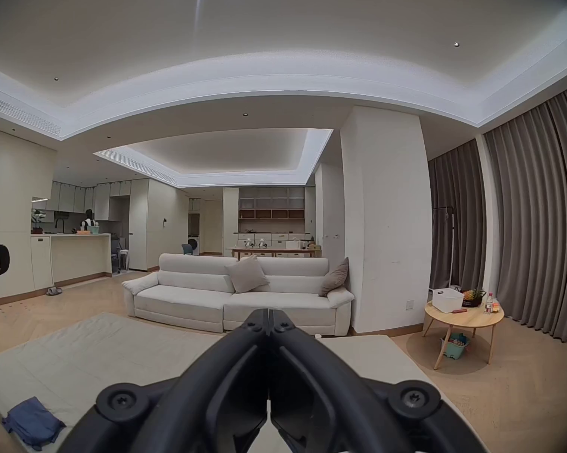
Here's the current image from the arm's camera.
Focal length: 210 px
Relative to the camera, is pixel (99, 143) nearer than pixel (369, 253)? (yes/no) no
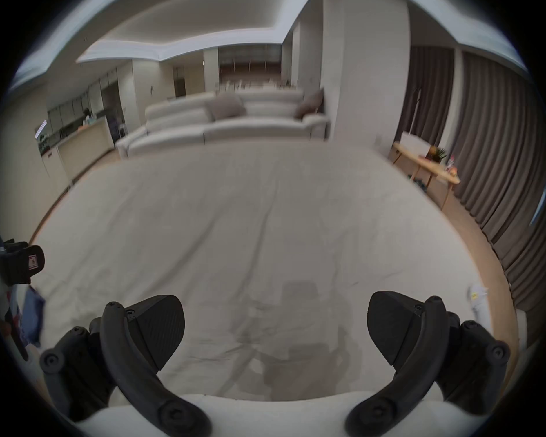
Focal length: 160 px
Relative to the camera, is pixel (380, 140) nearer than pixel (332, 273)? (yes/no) no
